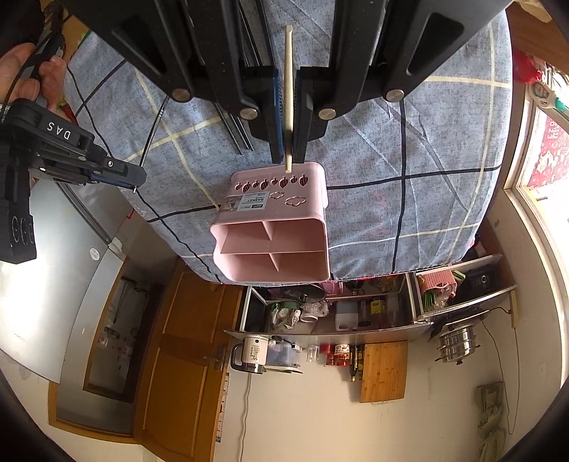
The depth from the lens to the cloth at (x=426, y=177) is 30 centimeters.
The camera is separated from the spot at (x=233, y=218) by 27 centimeters.
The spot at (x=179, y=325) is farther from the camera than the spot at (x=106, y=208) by 63 centimeters.
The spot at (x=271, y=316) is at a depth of 151 centimeters.
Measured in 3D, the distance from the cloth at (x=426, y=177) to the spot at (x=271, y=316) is 150 centimeters.
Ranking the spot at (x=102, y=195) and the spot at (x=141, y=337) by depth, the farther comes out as the spot at (x=141, y=337).
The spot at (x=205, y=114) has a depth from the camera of 27 centimeters.
